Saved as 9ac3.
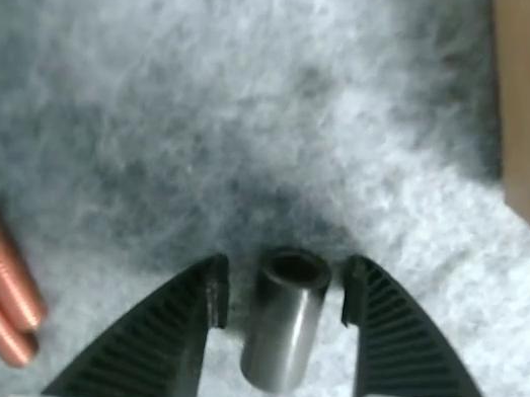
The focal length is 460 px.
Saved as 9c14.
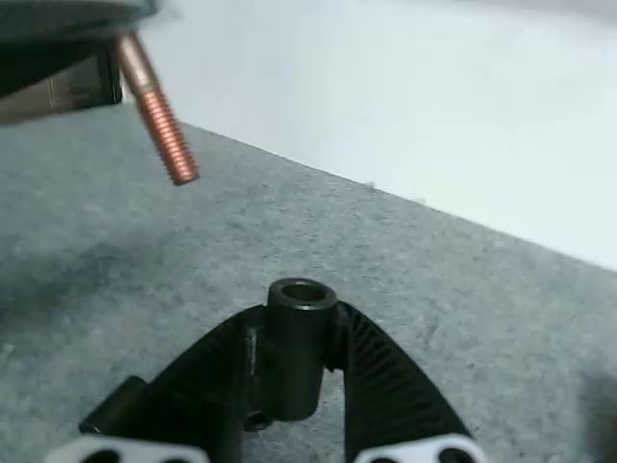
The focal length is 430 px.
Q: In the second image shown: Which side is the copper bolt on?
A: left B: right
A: A
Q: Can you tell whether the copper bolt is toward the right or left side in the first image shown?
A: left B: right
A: A
